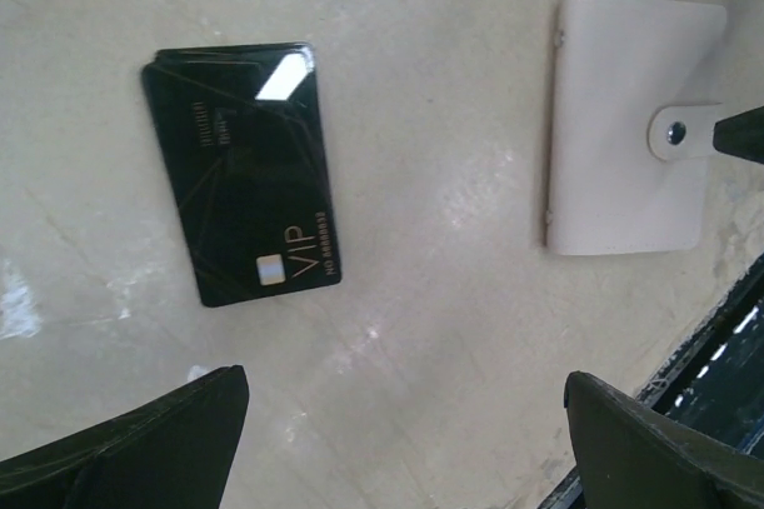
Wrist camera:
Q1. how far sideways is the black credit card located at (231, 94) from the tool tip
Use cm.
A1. left by 6.1 cm

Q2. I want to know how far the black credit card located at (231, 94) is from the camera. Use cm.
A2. 18.5 cm

